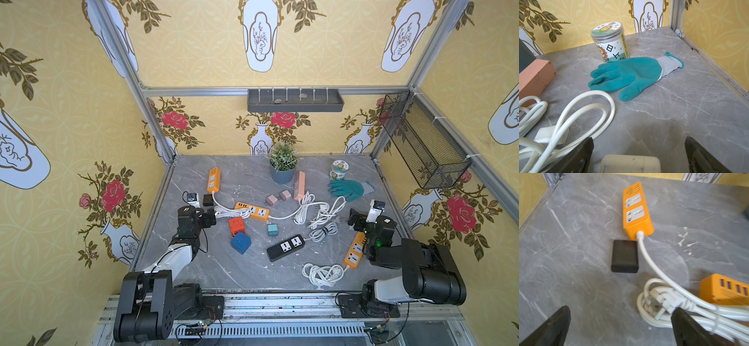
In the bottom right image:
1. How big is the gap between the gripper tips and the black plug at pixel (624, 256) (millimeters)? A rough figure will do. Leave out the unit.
107
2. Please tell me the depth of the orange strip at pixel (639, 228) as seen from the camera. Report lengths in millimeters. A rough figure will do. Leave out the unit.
204
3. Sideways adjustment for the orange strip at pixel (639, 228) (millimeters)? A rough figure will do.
right 37
